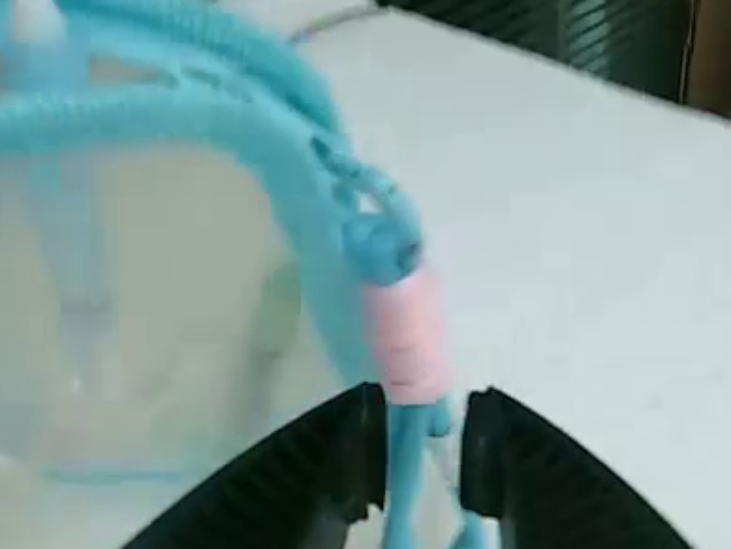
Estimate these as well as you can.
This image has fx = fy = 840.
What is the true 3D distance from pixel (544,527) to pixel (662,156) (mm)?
Somewhere around 377 millimeters.
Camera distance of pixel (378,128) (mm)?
497 millimeters, roughly.
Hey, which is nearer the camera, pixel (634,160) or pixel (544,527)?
Pixel (544,527).
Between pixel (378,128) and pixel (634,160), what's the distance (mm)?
Around 148 millimeters.
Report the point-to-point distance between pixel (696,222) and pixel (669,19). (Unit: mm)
About 698 millimeters, straight-line.
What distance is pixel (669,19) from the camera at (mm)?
Somewhere near 1000 millimeters.
